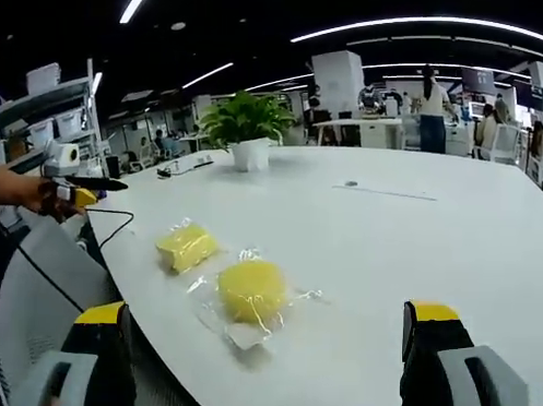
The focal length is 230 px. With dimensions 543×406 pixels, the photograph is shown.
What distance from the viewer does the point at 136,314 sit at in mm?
253

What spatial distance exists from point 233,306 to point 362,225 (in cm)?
28.4

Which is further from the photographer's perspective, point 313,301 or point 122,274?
point 122,274

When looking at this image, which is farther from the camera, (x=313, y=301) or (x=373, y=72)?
(x=373, y=72)

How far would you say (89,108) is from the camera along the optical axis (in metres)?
1.593

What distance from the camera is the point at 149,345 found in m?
0.205

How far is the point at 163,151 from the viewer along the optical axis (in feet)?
17.839

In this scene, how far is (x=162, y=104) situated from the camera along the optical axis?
566.9cm

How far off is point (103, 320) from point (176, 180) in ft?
3.445

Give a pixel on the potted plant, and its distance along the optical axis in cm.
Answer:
(247, 128), 83.8 cm

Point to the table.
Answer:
(429,264)

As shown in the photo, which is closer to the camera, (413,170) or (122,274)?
(122,274)

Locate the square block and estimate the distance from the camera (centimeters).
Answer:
(186, 245), 35.4 centimeters

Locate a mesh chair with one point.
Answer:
(36,308)

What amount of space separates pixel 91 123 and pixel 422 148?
3.551 metres

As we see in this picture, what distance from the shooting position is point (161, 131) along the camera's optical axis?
550.4 cm

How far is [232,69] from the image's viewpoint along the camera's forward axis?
5224 mm

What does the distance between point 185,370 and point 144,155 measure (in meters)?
6.185

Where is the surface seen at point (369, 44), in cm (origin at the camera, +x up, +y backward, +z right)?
(372.3, -409.0, 231.5)

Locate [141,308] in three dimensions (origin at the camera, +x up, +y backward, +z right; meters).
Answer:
(-0.151, -0.266, -0.185)

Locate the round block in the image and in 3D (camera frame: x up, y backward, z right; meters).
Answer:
(252, 288), at (-0.093, -0.238, -0.020)

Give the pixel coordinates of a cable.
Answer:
(122, 223)

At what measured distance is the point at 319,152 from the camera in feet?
3.727
